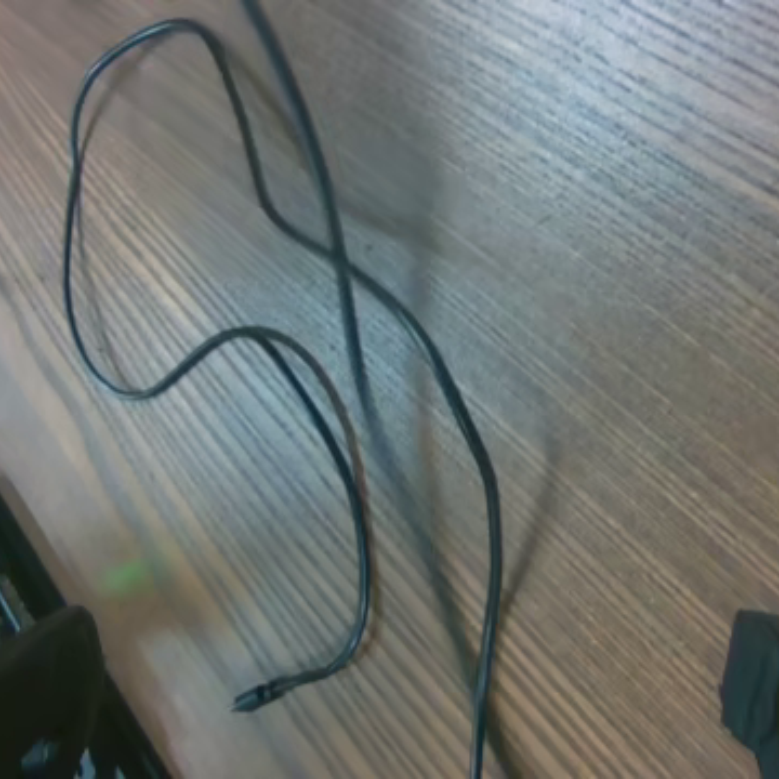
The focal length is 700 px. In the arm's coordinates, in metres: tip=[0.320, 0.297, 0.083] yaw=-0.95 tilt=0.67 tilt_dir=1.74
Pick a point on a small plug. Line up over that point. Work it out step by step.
Small plug: at (265, 693)
Where the gripper would land: (649, 483)
Offset right in the image ≈ -0.145 m
Offset up in the image ≈ -0.112 m
Image right, in the arm's axes = (cos(yaw), sin(yaw)) = (cos(-0.95), sin(-0.95)) = (0.582, -0.813)
Image up, in the arm's axes = (-sin(yaw), cos(yaw)) = (0.813, 0.582)
Move = offset right × image right + offset up × image up = -0.145 × (0.582, -0.813) + (-0.112) × (0.813, 0.582) = (-0.175, 0.053) m
New position = tip + move = (0.320, 0.297) + (-0.175, 0.053) = (0.145, 0.350) m
Length of the move = √((-0.175)² + 0.053²) = 0.183 m
Lined up already (within 0.02 m)? 0.183 ≥ 0.02, so no
